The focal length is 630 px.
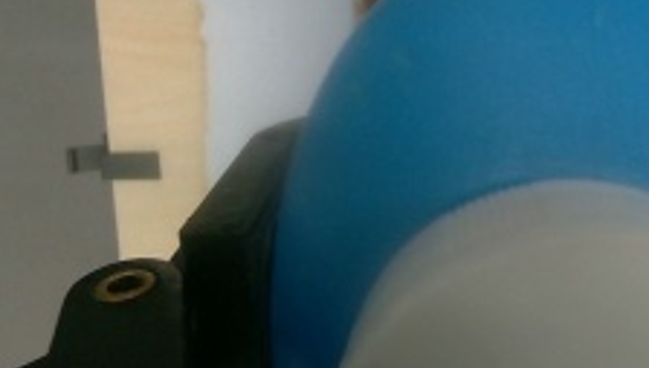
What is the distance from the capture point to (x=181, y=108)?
19.23 inches

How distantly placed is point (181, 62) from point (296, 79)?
9.0cm

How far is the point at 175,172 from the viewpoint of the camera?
50.4 centimetres

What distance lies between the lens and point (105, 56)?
48.9cm

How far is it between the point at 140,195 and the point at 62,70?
0.82m

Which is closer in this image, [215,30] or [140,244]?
[215,30]

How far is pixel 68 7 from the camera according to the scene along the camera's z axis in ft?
3.92

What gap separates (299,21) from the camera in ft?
1.45

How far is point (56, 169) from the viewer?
128.1 centimetres

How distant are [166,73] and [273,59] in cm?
8.6

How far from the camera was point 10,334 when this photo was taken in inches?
54.78

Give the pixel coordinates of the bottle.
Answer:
(554, 134)

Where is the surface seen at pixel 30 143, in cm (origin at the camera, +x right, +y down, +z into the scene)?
(-54.2, -8.1, 127.8)

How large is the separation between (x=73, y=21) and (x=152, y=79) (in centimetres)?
81.2

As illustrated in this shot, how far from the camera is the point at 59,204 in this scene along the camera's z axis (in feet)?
4.26

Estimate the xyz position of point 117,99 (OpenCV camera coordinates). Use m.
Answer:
(-0.152, -0.064, 0.497)
